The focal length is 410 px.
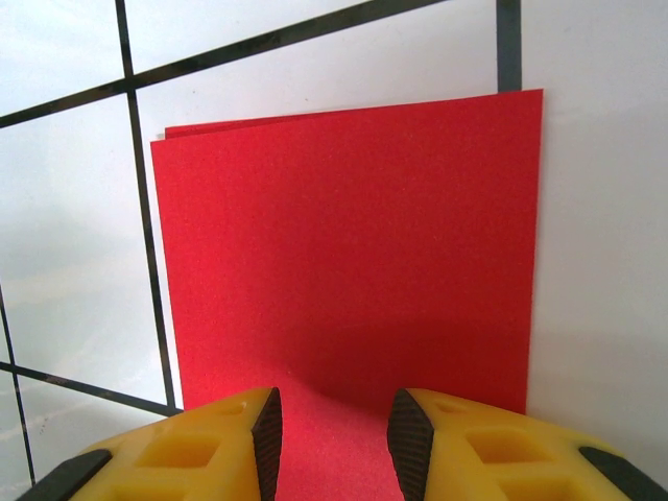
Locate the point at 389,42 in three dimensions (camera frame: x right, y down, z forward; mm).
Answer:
(11, -42, 80)

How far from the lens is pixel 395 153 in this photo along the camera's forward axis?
8.2cm

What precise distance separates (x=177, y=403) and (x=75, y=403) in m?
0.060

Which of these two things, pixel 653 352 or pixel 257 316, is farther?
pixel 257 316

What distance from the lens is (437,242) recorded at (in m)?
0.081

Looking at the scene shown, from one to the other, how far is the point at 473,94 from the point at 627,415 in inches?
2.47

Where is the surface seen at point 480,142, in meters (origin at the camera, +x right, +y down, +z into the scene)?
(0.027, -0.020, 0.075)

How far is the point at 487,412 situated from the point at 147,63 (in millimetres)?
119

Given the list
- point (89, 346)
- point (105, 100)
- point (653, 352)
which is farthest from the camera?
point (89, 346)

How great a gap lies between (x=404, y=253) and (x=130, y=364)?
104mm

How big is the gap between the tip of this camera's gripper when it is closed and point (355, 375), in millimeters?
8

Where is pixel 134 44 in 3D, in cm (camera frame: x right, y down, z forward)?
(-5.5, -5.8, 11.3)

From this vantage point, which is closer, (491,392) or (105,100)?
(491,392)

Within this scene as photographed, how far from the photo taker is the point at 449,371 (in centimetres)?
8.5

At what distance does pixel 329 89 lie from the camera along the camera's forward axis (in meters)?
0.088

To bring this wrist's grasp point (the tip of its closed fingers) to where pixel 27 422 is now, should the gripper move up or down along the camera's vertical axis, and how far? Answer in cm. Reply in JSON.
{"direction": "down", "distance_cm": 3.9}

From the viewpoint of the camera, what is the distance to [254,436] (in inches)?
2.75

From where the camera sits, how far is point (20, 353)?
0.565 ft

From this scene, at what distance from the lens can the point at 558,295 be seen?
7.3cm

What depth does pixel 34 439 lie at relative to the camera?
0.584 feet

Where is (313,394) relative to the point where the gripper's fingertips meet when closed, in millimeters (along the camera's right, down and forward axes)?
(-7, 0, 8)

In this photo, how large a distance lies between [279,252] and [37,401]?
14.7cm

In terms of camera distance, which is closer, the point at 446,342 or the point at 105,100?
the point at 446,342

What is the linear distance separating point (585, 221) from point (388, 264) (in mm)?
36

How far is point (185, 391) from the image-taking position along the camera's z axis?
0.123 m

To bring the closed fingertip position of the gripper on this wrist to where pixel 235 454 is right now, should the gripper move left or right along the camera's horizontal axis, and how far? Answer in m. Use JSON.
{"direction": "left", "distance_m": 0.017}

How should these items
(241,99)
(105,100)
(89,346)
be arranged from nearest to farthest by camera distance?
1. (241,99)
2. (105,100)
3. (89,346)
